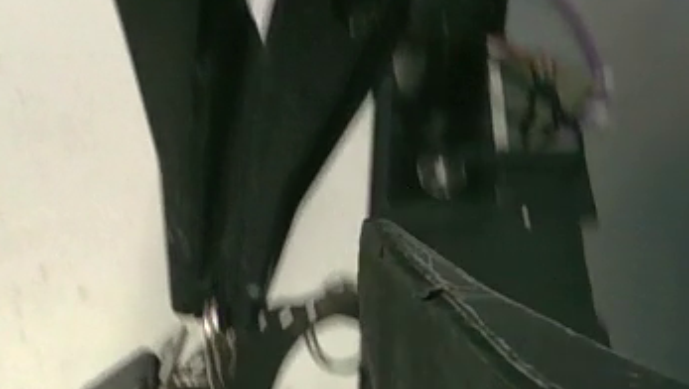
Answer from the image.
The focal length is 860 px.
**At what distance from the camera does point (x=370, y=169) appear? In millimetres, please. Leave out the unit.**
597

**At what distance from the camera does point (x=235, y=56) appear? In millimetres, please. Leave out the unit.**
151

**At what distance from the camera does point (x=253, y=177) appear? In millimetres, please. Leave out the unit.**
154

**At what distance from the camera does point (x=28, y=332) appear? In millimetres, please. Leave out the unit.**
519

